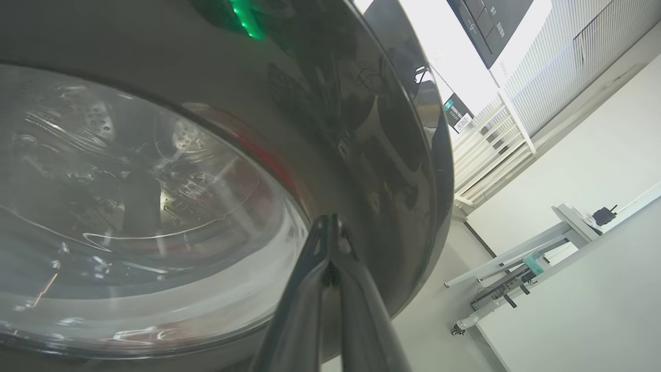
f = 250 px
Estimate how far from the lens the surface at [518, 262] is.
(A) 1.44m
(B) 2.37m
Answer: A
